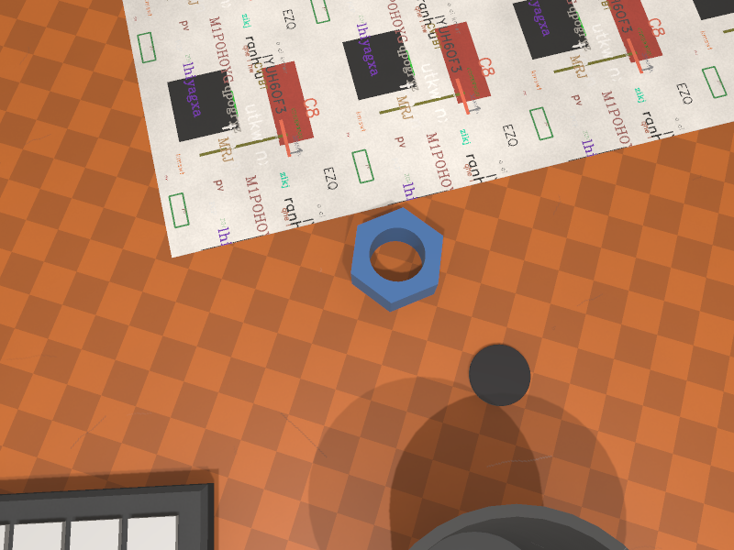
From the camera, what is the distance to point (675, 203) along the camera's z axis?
272 millimetres

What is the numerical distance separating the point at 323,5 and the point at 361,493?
0.203 m

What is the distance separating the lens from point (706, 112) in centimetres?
28.2

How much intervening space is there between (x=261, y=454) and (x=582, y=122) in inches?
7.25

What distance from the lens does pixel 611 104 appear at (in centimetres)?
28.3

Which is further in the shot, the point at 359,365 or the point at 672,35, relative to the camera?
the point at 672,35

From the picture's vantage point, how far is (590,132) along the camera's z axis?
0.280m

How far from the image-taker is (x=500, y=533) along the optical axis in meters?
0.229

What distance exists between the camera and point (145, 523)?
227mm

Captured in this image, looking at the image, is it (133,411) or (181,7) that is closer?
(133,411)

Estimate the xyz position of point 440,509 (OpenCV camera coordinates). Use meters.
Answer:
(0.027, 0.084, 0.244)

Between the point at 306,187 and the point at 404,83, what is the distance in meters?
0.061

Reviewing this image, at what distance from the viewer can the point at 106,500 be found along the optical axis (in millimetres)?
232

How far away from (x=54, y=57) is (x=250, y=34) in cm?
8.4

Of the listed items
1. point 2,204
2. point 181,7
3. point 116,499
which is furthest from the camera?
point 181,7

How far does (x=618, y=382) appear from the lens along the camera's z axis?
0.255 metres

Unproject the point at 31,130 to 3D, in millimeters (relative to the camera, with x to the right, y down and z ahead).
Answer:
(-139, -60, 282)

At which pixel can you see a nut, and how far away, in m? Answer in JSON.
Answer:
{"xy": [405, 233], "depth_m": 0.257}
